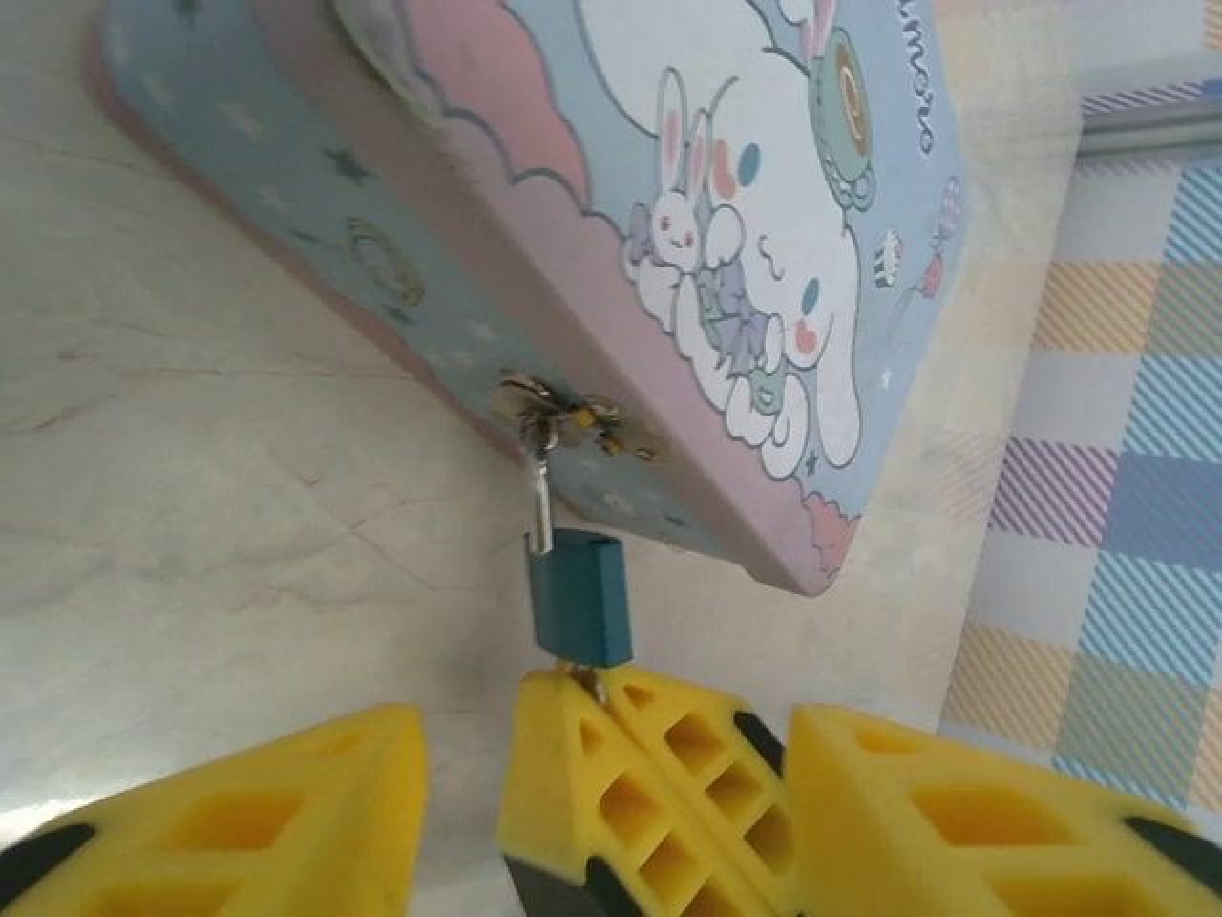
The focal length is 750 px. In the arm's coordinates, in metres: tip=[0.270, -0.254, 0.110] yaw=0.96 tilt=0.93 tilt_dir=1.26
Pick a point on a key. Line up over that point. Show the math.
Key: at (579, 598)
Going straight down, the gripper lands at: (240, 579)
Error right in the picture ≈ 0.038 m
Error up in the picture ≈ -0.002 m
Picture right, in the arm's axes = (cos(yaw), sin(yaw)) = (cos(0.96), sin(0.96)) = (0.574, 0.819)
Picture up, in the arm's axes = (-sin(yaw), cos(yaw)) = (-0.819, 0.574)
Move = error right * picture right + error up * picture up = 0.038 * (0.574, 0.819) + (-0.002) * (-0.819, 0.574) = (0.023, 0.030) m
New position = tip + move = (0.270, -0.254) + (0.023, 0.030) = (0.293, -0.224) m
Length of the move = sqrt(0.023^2 + 0.030^2) = 0.038 m
Lined up before the move (within 0.02 m)? 0.038 >= 0.02, so no
